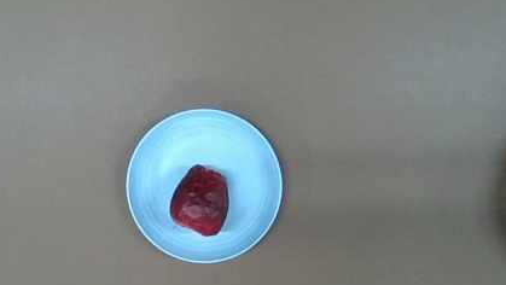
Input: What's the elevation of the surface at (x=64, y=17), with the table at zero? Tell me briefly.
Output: It's 0.0 cm up.
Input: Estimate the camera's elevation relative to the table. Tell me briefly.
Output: The camera is at 61.8 cm.
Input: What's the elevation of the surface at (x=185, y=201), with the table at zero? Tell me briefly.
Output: It's 8.9 cm up.
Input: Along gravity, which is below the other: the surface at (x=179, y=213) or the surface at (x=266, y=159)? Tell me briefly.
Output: It's the surface at (x=266, y=159).
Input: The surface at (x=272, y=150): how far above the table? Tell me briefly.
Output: It's 2.2 cm up.
